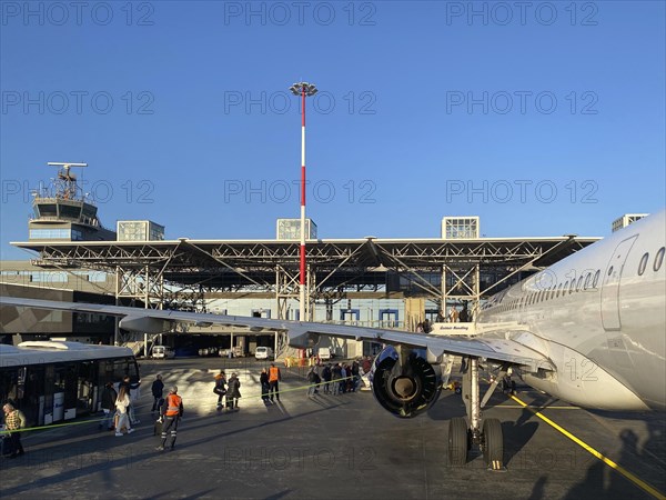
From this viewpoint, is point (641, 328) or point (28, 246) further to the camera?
point (28, 246)

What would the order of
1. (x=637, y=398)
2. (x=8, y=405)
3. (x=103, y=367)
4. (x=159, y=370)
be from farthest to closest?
1. (x=159, y=370)
2. (x=103, y=367)
3. (x=8, y=405)
4. (x=637, y=398)

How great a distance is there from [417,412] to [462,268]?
5071cm

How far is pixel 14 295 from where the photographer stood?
48094 mm

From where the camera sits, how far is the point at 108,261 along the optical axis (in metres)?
60.6

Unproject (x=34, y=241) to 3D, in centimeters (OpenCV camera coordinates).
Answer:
(-3150, -88, 5744)

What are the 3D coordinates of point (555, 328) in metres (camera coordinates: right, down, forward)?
(5.04, 1.77, 12.30)

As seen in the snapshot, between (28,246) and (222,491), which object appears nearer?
(222,491)

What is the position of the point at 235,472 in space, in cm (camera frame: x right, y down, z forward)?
(-227, 520, 1271)

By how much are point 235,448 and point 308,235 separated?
43.0m

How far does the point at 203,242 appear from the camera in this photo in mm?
55281

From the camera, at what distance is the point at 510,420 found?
20.0m

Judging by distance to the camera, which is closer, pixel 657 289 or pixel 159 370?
pixel 657 289

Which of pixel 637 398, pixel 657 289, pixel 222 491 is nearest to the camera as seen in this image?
pixel 657 289

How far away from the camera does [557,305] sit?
489 inches

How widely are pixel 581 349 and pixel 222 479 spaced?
814 centimetres

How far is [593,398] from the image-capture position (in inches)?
413

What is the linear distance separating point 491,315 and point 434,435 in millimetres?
5562

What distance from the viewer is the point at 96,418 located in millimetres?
20375

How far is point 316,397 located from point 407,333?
15784 millimetres

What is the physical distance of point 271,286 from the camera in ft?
235

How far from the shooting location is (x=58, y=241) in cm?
5850

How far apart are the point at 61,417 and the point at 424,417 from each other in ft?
43.2
